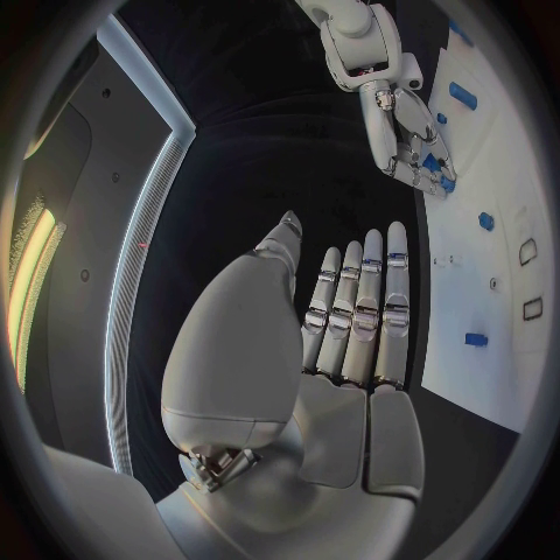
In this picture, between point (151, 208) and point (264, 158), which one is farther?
point (151, 208)

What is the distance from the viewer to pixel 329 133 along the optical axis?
70.0 centimetres

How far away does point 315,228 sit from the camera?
61.7 cm

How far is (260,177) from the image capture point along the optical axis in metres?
0.770

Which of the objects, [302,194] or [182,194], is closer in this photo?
[302,194]

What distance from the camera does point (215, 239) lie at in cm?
77.9

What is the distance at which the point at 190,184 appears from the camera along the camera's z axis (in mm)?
987

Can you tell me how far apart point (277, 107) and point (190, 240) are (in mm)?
937

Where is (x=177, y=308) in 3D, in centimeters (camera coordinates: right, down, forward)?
(-58.7, 12.5, 78.1)

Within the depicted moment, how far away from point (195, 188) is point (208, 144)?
15.52 inches

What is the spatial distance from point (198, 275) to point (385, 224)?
879mm

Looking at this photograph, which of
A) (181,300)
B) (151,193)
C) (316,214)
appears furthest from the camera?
(151,193)

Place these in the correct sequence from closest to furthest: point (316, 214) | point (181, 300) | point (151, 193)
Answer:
point (316, 214), point (181, 300), point (151, 193)

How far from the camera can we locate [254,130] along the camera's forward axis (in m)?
0.891

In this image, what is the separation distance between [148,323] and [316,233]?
1150mm

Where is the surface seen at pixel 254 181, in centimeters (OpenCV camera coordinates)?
(-14.7, -41.8, 77.7)

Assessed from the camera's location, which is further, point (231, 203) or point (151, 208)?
point (151, 208)

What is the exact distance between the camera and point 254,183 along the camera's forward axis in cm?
77.3

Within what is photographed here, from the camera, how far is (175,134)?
1011 millimetres

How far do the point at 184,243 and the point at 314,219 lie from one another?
0.761 m

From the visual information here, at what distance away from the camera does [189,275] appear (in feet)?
2.606

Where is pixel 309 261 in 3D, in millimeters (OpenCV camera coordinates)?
(100, -57, 596)

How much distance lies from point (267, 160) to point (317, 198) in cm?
36.8
